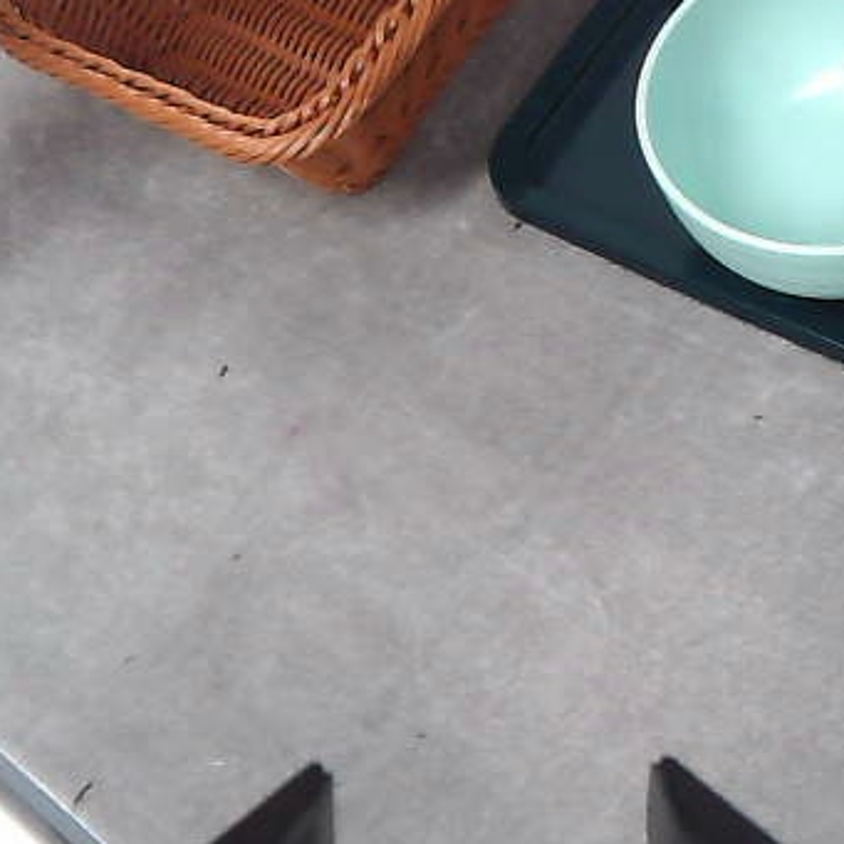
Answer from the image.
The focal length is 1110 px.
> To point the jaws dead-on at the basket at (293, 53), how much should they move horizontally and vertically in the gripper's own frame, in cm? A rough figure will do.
Left: 8 cm and up: 9 cm.
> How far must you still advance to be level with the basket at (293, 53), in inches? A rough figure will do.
15 in.
